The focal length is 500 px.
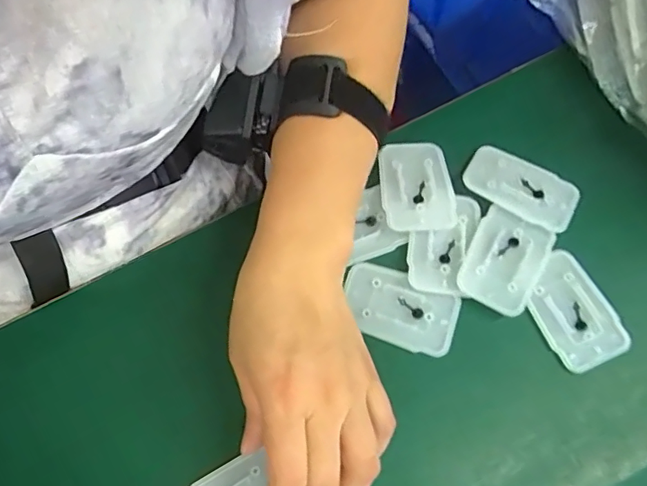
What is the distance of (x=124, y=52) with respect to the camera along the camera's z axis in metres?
0.18

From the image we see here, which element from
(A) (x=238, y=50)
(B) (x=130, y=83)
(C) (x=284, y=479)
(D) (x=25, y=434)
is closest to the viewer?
(B) (x=130, y=83)

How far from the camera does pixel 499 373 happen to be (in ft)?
0.98

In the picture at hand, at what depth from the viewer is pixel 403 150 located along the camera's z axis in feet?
1.15

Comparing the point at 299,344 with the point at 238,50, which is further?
the point at 238,50

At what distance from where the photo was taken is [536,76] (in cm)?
41.0

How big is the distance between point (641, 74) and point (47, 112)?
0.35 meters

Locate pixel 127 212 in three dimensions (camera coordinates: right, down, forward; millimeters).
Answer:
(-118, -18, 291)

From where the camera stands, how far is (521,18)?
0.41 m

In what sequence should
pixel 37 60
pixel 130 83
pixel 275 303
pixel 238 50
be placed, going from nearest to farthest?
pixel 37 60 < pixel 130 83 < pixel 275 303 < pixel 238 50

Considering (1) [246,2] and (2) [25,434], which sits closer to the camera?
(1) [246,2]

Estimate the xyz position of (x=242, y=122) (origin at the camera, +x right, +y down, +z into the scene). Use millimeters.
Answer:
(-47, -67, 287)

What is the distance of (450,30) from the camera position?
0.50m

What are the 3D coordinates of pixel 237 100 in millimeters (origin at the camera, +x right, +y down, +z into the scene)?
(-51, -81, 294)

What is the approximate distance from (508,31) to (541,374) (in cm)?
27.7

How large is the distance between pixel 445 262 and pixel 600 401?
0.12 metres

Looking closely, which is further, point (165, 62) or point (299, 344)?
point (299, 344)

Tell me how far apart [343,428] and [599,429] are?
154 mm

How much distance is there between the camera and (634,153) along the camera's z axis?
35.4cm

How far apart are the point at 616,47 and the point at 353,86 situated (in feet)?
0.61

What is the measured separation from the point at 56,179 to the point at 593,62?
13.30 inches

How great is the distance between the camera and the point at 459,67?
511mm

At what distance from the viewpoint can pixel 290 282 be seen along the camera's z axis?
24.6 centimetres
